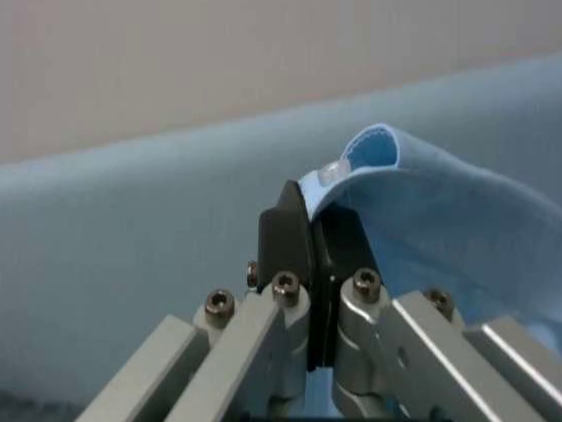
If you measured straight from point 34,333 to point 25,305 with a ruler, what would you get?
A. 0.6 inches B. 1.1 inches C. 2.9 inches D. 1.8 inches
D.
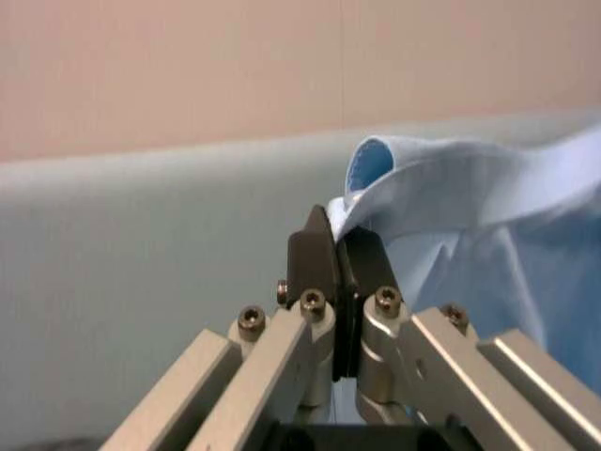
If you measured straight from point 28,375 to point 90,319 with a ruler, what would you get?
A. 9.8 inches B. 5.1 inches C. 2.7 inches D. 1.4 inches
B.
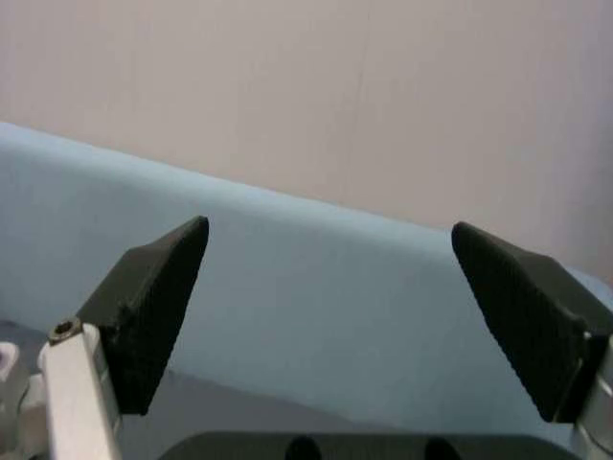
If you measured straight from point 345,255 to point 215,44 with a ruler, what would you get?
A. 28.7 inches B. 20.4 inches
B.
